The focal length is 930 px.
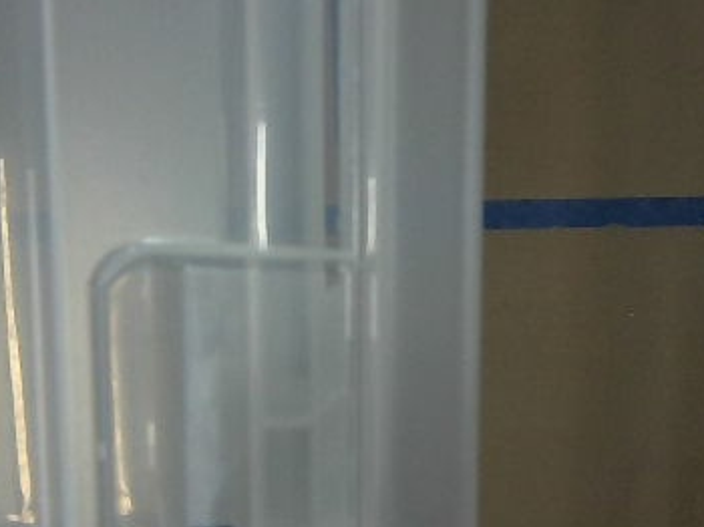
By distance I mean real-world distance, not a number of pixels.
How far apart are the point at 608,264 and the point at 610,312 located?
1.7cm

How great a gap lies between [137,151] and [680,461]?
0.213 m

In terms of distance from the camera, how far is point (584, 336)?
315mm

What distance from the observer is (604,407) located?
0.320 m

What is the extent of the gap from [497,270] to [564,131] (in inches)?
2.03

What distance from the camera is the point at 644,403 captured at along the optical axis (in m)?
0.318

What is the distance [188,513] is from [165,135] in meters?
0.126

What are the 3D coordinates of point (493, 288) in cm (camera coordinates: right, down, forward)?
(4.8, 0.9, 31.4)

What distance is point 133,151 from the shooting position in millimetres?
310

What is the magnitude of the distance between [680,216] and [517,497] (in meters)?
0.114

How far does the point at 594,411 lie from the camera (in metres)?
0.321

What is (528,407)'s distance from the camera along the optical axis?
32.2 cm

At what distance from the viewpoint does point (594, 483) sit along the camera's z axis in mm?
326

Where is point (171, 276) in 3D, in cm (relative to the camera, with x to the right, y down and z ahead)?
(-5.9, 0.4, 31.6)

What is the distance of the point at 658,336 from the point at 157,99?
184mm

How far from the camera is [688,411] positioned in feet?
1.042

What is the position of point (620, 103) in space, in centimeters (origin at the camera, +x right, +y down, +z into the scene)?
(8.8, -5.2, 29.8)

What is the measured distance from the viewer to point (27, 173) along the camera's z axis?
1.035 feet
